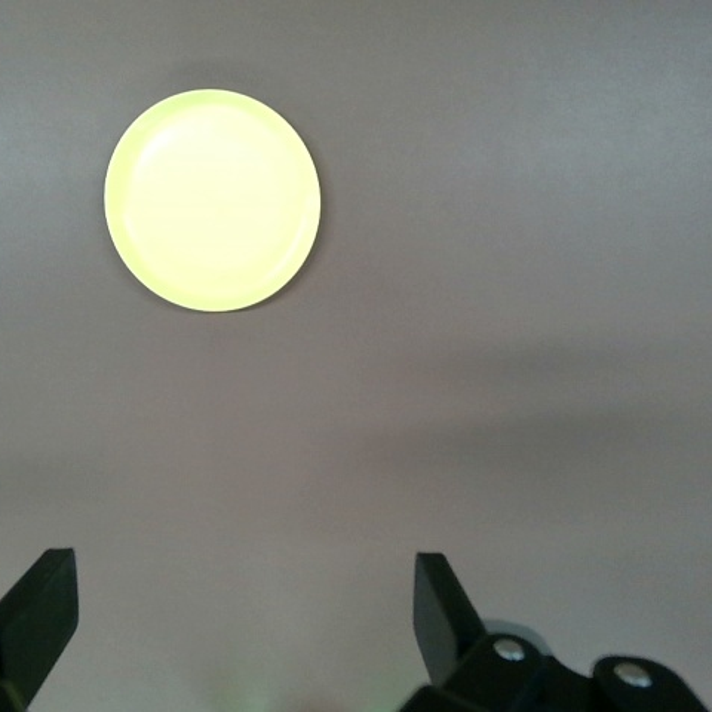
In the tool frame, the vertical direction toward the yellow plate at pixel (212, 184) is up.
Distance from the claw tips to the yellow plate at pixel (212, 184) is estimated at 40cm.
